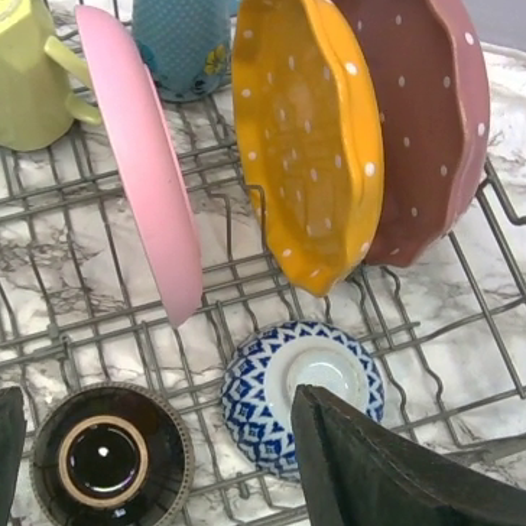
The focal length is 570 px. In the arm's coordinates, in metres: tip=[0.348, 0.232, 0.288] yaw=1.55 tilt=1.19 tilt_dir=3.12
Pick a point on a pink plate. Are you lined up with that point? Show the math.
Pink plate: pixel (126, 93)
Spot straight below the gripper: (173, 469)
Offset right in the image: about -0.020 m
Offset up in the image: about 0.160 m
Image right, in the arm's axes = (cos(yaw), sin(yaw)) = (cos(1.55), sin(1.55)) = (0.021, 1.000)
Image up, in the arm's axes = (-sin(yaw), cos(yaw)) = (-1.000, 0.021)
Move = offset right * image right + offset up * image up = -0.020 * (0.021, 1.000) + 0.160 * (-1.000, 0.021) = (-0.160, -0.017) m
Goal = tip + move = (0.348, 0.232) + (-0.160, -0.017) = (0.188, 0.215) m
Distance to move = sqrt((-0.160)^2 + (-0.017)^2) = 0.161 m
Lined up (within 0.02 m)? 0.161 >= 0.02, so no
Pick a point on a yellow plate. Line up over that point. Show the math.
Yellow plate: pixel (305, 110)
Spot straight below the gripper: (173, 469)
Offset right in the image: about 0.082 m
Offset up in the image: about 0.206 m
Image right, in the arm's axes = (cos(yaw), sin(yaw)) = (cos(1.55), sin(1.55)) = (0.021, 1.000)
Image up, in the arm's axes = (-sin(yaw), cos(yaw)) = (-1.000, 0.021)
Move = offset right * image right + offset up * image up = 0.082 * (0.021, 1.000) + 0.206 * (-1.000, 0.021) = (-0.204, 0.086) m
Goal = tip + move = (0.348, 0.232) + (-0.204, 0.086) = (0.144, 0.318) m
Distance to move = sqrt((-0.204)^2 + 0.086^2) = 0.221 m
Lined up before the move (within 0.02 m)? 0.221 >= 0.02, so no
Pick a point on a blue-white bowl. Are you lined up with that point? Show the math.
Blue-white bowl: pixel (292, 353)
Spot straight below the gripper: (173, 469)
Offset right in the image: about 0.078 m
Offset up in the image: about 0.073 m
Image right, in the arm's axes = (cos(yaw), sin(yaw)) = (cos(1.55), sin(1.55)) = (0.021, 1.000)
Image up, in the arm's axes = (-sin(yaw), cos(yaw)) = (-1.000, 0.021)
Move = offset right * image right + offset up * image up = 0.078 * (0.021, 1.000) + 0.073 * (-1.000, 0.021) = (-0.071, 0.080) m
Goal = tip + move = (0.348, 0.232) + (-0.071, 0.080) = (0.277, 0.312) m
Distance to move = sqrt((-0.071)^2 + 0.080^2) = 0.107 m
Lined up (within 0.02 m)? 0.107 >= 0.02, so no
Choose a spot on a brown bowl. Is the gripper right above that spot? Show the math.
Brown bowl: pixel (412, 26)
Spot straight below the gripper: (173, 469)
Offset right in the image: about 0.130 m
Offset up in the image: about 0.221 m
Image right, in the arm's axes = (cos(yaw), sin(yaw)) = (cos(1.55), sin(1.55)) = (0.021, 1.000)
Image up, in the arm's axes = (-sin(yaw), cos(yaw)) = (-1.000, 0.021)
Move = offset right * image right + offset up * image up = 0.130 * (0.021, 1.000) + 0.221 * (-1.000, 0.021) = (-0.218, 0.135) m
Goal = tip + move = (0.348, 0.232) + (-0.218, 0.135) = (0.130, 0.367) m
Distance to move = sqrt((-0.218)^2 + 0.135^2) = 0.256 m
Lined up (within 0.02 m)? 0.256 >= 0.02, so no
